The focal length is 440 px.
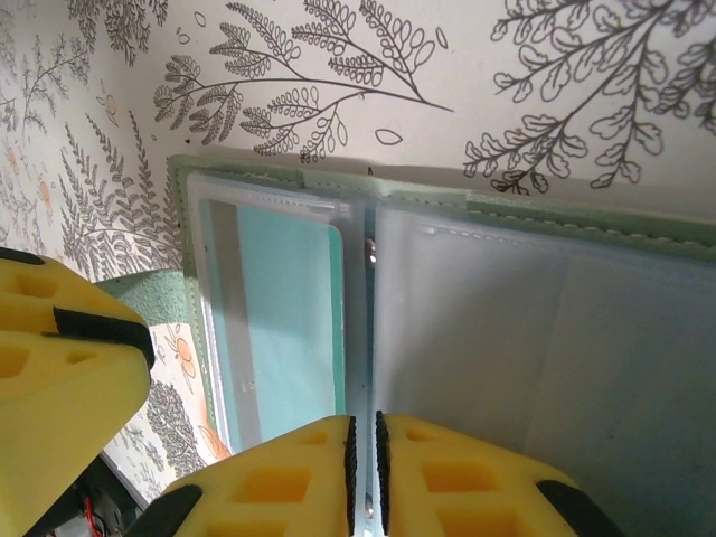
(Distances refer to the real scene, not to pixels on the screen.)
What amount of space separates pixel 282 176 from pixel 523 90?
0.062 meters

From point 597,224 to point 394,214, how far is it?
33 mm

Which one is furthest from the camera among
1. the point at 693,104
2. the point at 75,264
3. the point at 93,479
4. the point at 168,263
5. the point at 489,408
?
the point at 93,479

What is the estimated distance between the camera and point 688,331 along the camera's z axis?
55mm

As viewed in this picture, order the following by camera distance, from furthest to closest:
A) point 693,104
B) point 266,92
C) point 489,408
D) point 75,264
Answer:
point 75,264, point 266,92, point 489,408, point 693,104

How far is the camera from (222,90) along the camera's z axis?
11.9cm

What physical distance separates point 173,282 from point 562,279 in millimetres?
135

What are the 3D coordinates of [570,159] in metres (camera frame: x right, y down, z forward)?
(0.032, -0.017, 0.067)

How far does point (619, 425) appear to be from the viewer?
64mm

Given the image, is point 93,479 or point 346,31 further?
point 93,479

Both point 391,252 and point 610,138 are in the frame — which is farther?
point 391,252

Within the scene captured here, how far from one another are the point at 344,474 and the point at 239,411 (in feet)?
0.259

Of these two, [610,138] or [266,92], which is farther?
[266,92]

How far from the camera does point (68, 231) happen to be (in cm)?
24.2

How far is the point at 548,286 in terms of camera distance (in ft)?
0.213

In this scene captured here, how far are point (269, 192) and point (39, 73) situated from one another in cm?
19.0

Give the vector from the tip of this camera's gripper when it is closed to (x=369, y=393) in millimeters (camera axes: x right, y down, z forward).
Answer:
(1, -7, 5)

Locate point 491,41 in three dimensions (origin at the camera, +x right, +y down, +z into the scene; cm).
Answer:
(2.1, -3.6, 7.0)

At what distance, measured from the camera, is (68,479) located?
9.1cm

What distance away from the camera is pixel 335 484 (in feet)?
0.209

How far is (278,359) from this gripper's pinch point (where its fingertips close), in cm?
3.4

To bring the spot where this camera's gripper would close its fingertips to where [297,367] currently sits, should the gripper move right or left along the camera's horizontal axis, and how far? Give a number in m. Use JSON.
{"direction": "left", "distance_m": 0.017}

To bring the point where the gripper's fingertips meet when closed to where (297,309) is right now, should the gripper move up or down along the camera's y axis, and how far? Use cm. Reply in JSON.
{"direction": "up", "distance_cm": 2.6}

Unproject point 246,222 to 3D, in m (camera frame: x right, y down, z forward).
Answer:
(-0.028, -0.011, 0.106)

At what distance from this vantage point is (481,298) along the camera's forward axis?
0.239 feet

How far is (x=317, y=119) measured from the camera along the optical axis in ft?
0.323

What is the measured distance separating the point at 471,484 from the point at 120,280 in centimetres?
13.1
